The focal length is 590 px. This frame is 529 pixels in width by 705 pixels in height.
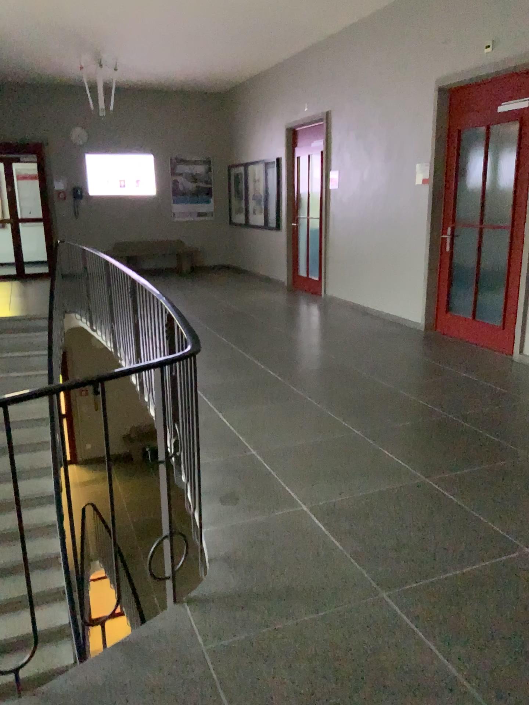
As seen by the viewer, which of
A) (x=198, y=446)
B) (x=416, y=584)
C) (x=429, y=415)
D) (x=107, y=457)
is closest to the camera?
(x=107, y=457)

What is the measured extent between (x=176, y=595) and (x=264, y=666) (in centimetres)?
45

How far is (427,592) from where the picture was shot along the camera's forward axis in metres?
2.15

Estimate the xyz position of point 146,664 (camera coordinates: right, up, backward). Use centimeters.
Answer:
(-37, -100, -184)

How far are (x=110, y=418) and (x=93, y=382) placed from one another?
5.6 inches

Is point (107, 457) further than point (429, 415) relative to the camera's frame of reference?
No

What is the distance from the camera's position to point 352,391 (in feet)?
14.2

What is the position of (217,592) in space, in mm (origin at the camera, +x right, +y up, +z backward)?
(-169, -916, -2172)

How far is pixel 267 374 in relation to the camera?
4750mm

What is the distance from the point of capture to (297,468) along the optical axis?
3.16m

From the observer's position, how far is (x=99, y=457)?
1.80m

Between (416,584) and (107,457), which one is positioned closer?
(107,457)

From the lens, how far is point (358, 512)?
8.86 ft

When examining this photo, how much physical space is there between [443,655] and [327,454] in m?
1.52

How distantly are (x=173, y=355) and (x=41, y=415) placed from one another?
0.54 m

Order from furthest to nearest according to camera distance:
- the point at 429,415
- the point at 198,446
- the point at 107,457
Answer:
the point at 429,415 > the point at 198,446 > the point at 107,457

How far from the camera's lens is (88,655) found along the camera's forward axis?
1.85 metres

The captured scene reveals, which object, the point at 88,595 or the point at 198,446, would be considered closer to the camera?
the point at 88,595

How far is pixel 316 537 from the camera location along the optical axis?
252 centimetres

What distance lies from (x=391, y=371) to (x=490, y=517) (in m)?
2.17

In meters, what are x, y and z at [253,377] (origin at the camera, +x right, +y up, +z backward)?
(-0.08, -0.26, -4.71)

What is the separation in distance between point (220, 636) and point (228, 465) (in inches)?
51.4

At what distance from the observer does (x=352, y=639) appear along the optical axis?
6.35 feet
